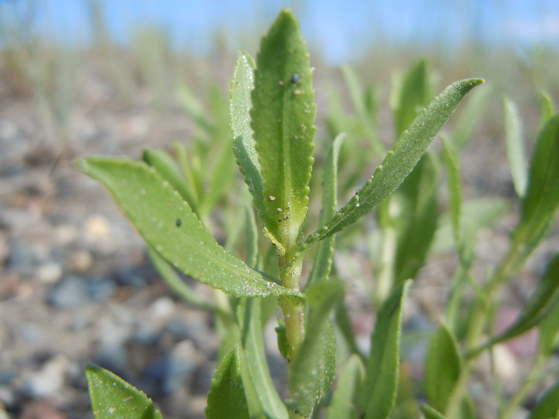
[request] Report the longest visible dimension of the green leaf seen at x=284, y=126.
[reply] Around 2.9 centimetres.
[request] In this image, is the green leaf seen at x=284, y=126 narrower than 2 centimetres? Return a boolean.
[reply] True
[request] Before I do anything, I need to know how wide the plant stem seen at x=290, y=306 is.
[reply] Around 0.3 centimetres.
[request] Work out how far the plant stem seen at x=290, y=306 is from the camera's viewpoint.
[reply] Around 9.4 centimetres.
